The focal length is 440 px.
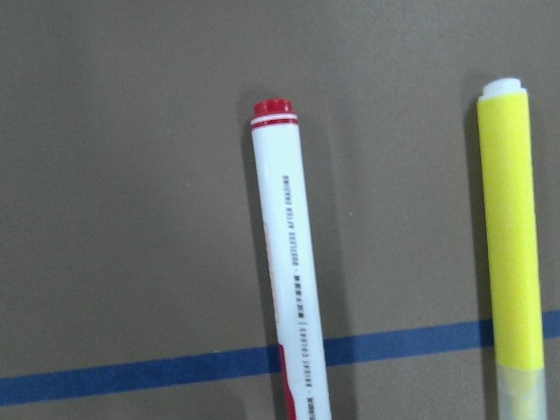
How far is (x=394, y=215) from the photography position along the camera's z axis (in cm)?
15.8

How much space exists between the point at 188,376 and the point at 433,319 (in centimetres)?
9.0

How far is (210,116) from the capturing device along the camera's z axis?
154mm

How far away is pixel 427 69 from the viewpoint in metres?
0.157

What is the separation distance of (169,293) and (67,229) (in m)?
0.042

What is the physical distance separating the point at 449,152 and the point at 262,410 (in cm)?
11.4

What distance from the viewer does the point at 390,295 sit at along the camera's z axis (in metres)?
0.159

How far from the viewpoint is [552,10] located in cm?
15.9

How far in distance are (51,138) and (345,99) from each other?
103 mm

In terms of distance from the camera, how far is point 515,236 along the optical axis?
0.146 m

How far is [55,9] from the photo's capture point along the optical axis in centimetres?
15.1

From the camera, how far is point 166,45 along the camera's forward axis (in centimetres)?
15.3

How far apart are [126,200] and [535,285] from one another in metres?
0.142

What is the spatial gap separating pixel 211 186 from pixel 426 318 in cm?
9.1

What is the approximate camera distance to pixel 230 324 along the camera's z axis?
156 mm

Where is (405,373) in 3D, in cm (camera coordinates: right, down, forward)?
(4.6, 6.0, 15.9)

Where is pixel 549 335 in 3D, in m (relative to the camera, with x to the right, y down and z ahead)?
(0.099, 0.047, 0.162)

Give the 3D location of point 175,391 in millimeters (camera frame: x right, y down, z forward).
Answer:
(-37, 65, 156)
